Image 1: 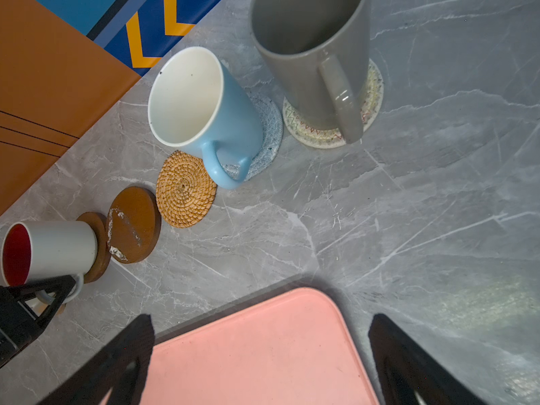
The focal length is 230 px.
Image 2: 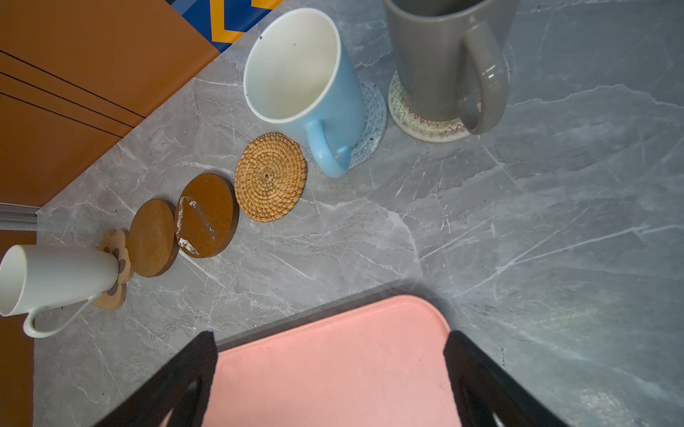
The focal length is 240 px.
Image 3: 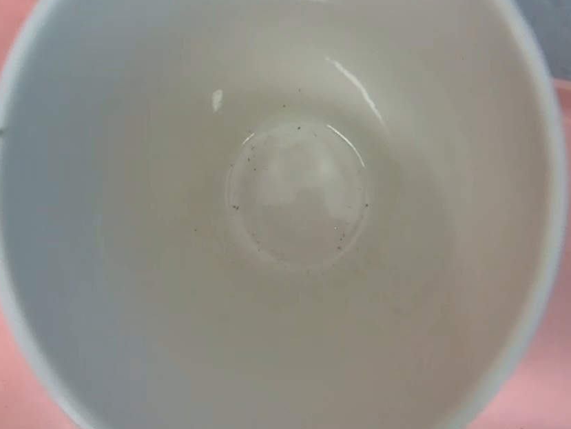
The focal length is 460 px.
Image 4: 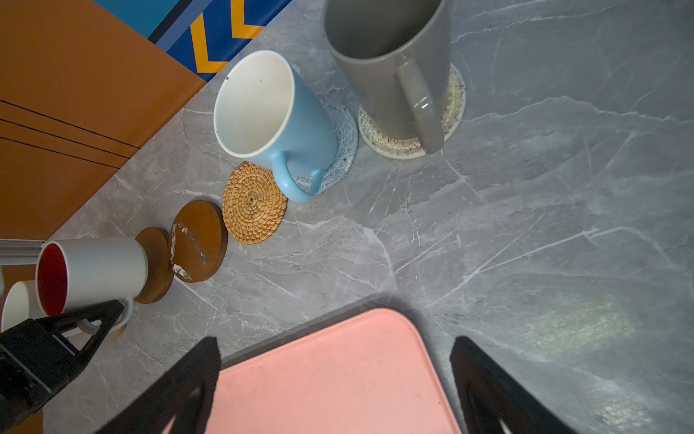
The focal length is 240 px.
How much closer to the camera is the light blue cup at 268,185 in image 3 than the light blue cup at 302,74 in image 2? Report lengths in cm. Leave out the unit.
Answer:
6
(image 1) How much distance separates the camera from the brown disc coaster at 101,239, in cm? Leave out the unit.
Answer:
36
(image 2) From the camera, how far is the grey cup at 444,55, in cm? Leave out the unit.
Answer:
15
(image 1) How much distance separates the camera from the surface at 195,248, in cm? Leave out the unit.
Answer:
30
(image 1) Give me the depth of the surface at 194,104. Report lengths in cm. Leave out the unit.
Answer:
23
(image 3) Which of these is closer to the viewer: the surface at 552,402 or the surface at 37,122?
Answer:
surface at 37,122
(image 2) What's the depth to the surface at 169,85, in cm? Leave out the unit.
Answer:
43
